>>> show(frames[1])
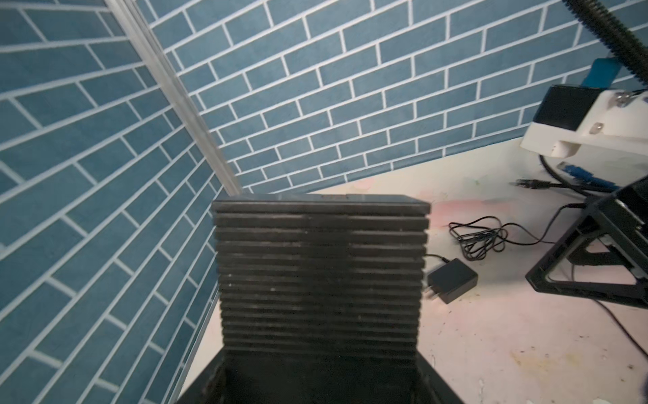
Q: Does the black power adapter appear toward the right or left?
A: right
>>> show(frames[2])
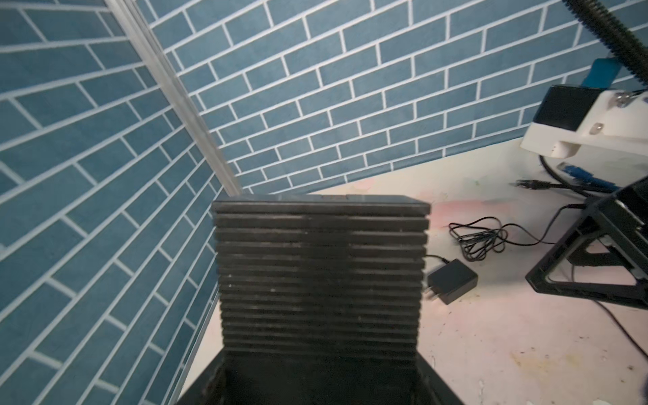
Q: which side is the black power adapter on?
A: right
